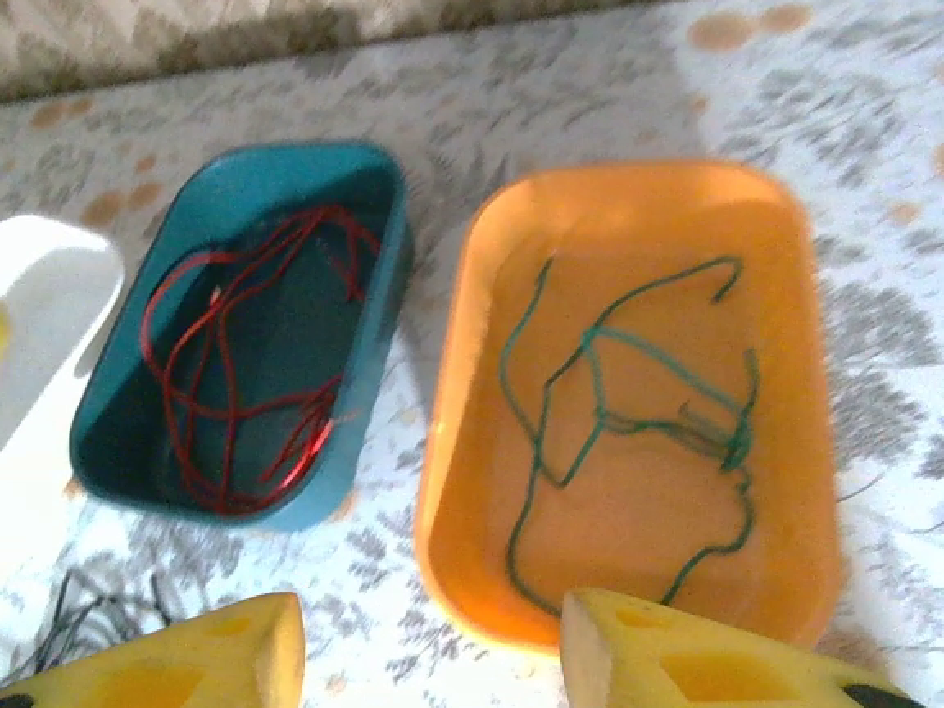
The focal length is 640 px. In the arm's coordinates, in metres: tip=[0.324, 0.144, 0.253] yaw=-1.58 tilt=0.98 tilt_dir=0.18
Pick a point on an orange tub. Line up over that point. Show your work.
Orange tub: at (453, 412)
Going straight down, the gripper lands at: (572, 695)
Offset right in the picture ≈ -0.037 m
Offset up in the picture ≈ 0.124 m
Picture right, in the arm's axes = (cos(yaw), sin(yaw)) = (cos(-1.58), sin(-1.58)) = (-0.009, -1.000)
Picture up, in the arm's axes = (-sin(yaw), cos(yaw)) = (1.000, -0.009)
Move = offset right × picture right + offset up × picture up = -0.037 × (-0.009, -1.000) + 0.124 × (1.000, -0.009) = (0.124, 0.036) m
Target = tip + move = (0.324, 0.144) + (0.124, 0.036) = (0.448, 0.180) m
Distance to move = √(0.124² + 0.036²) = 0.129 m
Lined up before moving (within 0.02 m)? 0.129 ≥ 0.02, so no
